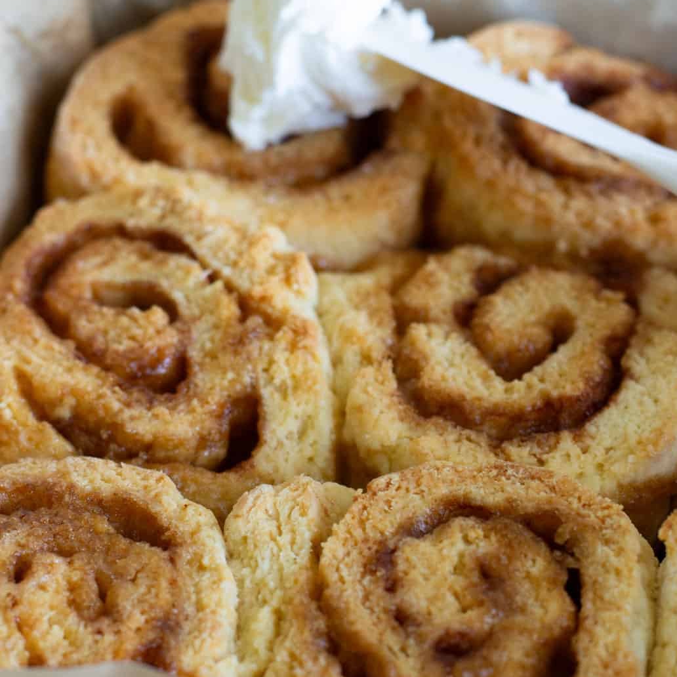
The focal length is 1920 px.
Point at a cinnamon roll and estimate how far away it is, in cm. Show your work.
Location: (440, 604)
Endpoints: (239, 600), (649, 611)
Size in the image = sqrt((649 - 239)^2 + (611 - 600)^2) = 410 px
Actual size ≈ 7.1 cm
Distance = focal length * actual size / size in the image = 1920 * 7.1 / 410 = 33.2 cm
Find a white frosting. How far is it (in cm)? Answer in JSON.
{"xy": [314, 33], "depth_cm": 40.6}
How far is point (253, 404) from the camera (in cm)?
37.6
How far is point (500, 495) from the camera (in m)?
0.346
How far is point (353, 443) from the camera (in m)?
0.374
